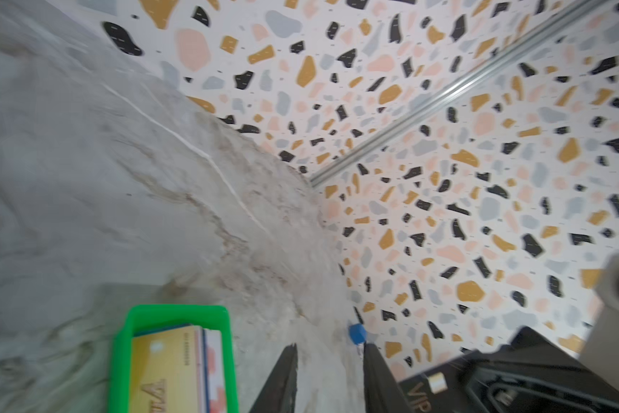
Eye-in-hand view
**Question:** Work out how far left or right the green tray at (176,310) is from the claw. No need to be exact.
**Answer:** Approximately 137 millimeters to the left.

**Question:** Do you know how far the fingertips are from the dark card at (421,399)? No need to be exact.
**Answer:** roughly 79 millimeters

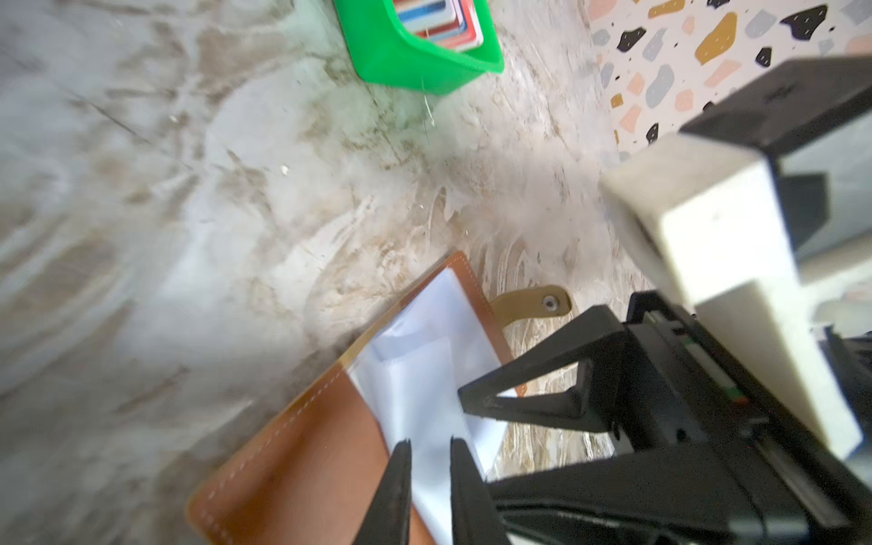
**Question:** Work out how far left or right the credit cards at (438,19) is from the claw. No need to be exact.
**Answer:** Approximately 4 millimeters to the right.

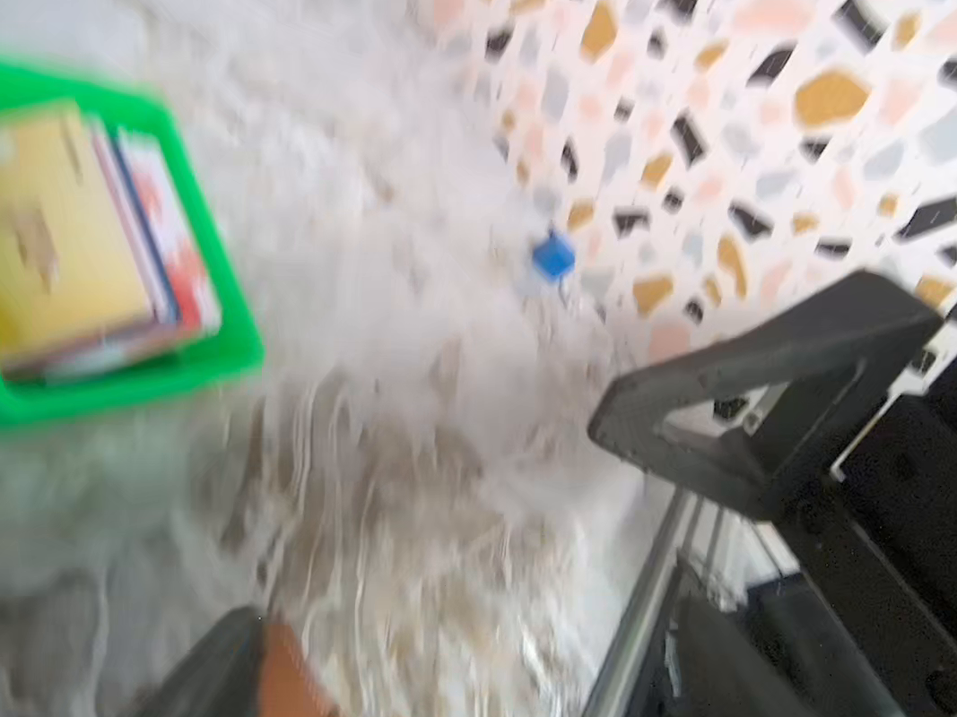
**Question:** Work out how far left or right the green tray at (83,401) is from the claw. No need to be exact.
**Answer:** Approximately 129 millimeters to the left.

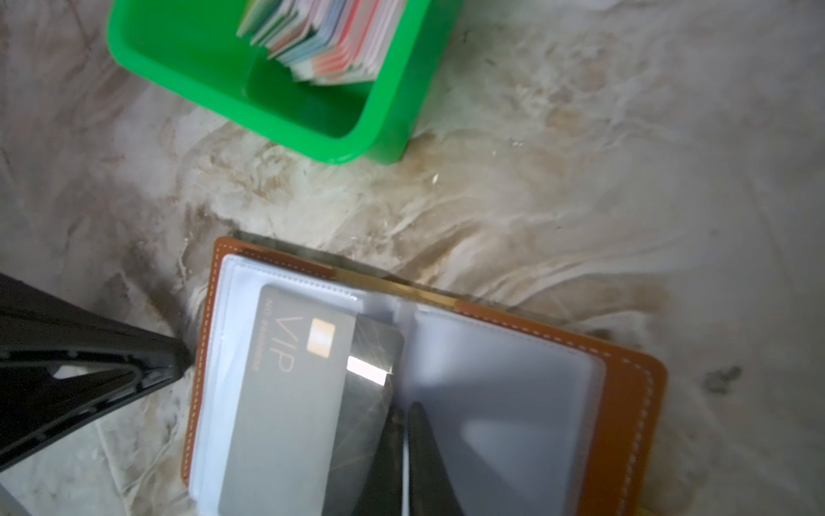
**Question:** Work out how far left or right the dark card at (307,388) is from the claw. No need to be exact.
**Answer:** Approximately 34 millimeters to the left.

